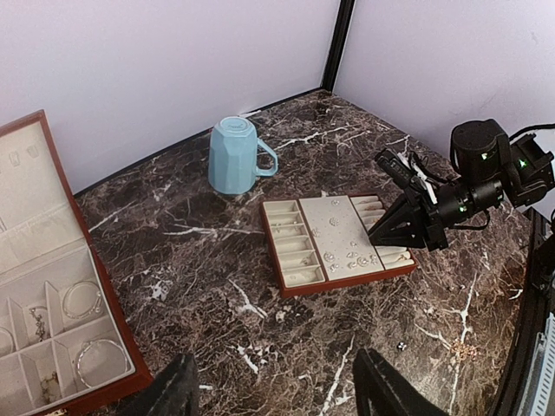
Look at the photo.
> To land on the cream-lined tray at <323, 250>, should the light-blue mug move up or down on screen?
Down
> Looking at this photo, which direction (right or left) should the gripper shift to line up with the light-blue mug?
Left
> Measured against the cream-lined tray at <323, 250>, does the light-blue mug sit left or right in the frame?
Left
